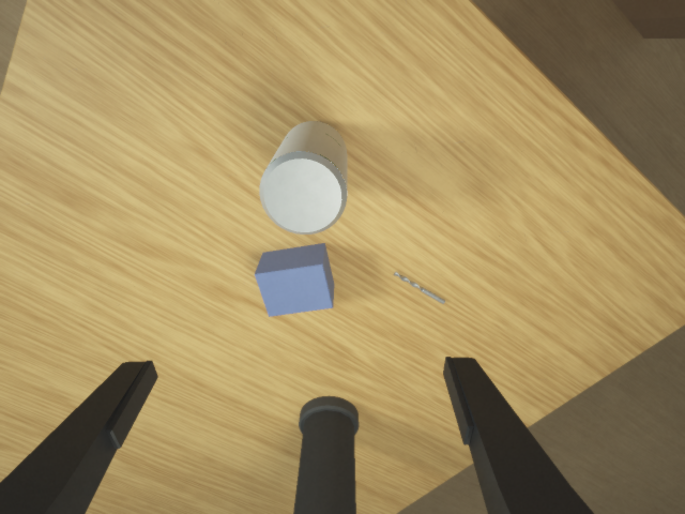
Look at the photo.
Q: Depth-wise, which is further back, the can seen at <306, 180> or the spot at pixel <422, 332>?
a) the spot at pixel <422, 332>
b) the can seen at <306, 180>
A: a)
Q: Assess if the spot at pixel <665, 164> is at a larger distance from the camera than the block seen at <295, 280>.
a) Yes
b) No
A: a)
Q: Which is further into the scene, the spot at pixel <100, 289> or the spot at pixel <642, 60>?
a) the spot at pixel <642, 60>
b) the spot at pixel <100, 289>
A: a)
